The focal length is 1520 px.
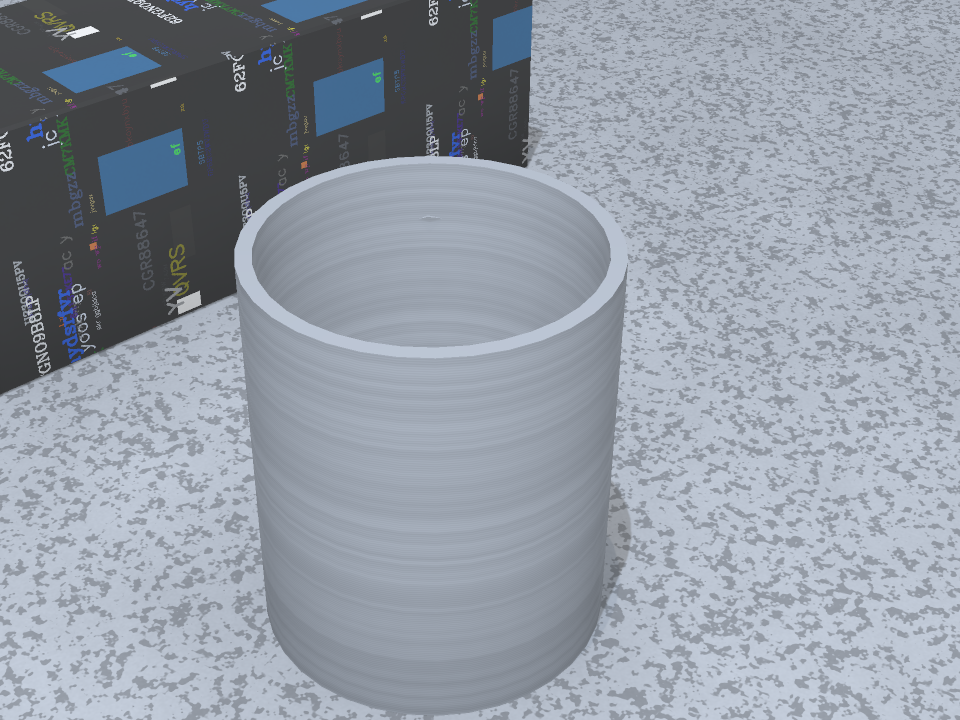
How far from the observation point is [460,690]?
0.926 ft

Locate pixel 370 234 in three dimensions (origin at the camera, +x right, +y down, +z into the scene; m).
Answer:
(-0.022, -0.025, 0.299)

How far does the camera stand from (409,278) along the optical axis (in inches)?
12.09

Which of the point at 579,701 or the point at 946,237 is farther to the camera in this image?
the point at 946,237

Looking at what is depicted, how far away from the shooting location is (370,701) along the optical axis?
0.286 m

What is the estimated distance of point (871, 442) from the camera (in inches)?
14.01

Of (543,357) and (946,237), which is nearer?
(543,357)

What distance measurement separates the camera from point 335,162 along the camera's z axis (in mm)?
410

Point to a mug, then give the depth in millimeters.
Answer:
(432,452), 249 millimeters

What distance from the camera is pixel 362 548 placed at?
26.4 cm

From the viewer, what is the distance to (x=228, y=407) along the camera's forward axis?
0.364 metres

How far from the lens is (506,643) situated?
27.9cm

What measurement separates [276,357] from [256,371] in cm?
1.1

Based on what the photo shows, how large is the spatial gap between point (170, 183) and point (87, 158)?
2.5 cm

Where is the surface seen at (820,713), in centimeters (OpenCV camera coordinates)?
(6.4, 6.7, 28.7)

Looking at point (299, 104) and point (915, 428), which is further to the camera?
point (299, 104)

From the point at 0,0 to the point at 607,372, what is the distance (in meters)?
0.396

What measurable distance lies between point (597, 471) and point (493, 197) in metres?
0.059
